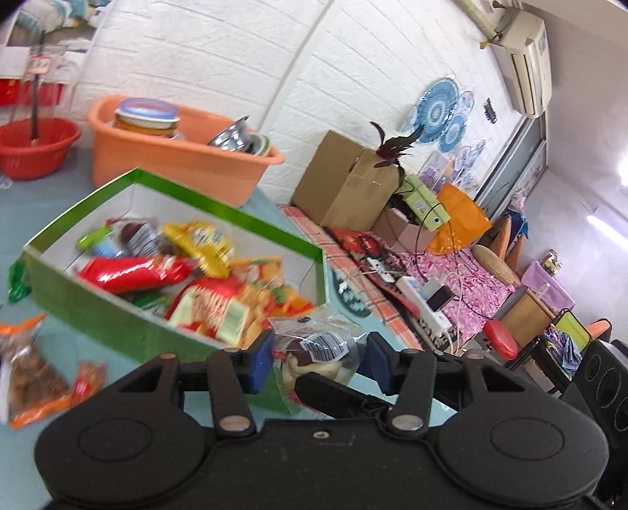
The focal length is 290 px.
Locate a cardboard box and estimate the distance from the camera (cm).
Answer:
[345,184], 75.1 cm

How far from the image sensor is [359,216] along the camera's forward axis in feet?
2.90

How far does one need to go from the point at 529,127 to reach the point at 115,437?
250.2 centimetres

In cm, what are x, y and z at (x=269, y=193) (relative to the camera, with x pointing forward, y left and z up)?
(81.5, 15.0, 21.7)

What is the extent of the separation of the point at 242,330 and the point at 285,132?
62.8 centimetres

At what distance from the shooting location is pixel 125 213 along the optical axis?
322 millimetres

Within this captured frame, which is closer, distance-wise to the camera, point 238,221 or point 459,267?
point 238,221

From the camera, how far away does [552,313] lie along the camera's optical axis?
1.91m

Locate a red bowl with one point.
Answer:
(35, 149)

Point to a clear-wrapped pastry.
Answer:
[318, 353]

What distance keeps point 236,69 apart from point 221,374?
0.63 m

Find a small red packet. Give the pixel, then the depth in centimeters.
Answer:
(88,383), 14.4 centimeters

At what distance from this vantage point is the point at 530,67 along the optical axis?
815 mm

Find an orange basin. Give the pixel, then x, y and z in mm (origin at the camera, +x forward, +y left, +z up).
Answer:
(176, 157), at (324, 187, 144)

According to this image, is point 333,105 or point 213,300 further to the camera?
point 333,105

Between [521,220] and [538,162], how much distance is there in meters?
0.71

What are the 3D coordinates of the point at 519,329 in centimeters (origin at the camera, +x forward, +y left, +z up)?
(204.3, -167.8, -51.7)

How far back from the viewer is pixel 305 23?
489 millimetres

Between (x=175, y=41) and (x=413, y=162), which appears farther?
(x=413, y=162)

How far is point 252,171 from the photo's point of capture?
42.0 centimetres

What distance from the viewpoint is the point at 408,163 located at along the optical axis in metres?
1.12

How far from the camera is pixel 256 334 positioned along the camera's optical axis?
225 millimetres

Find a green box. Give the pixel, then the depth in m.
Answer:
[98, 318], 0.172 m
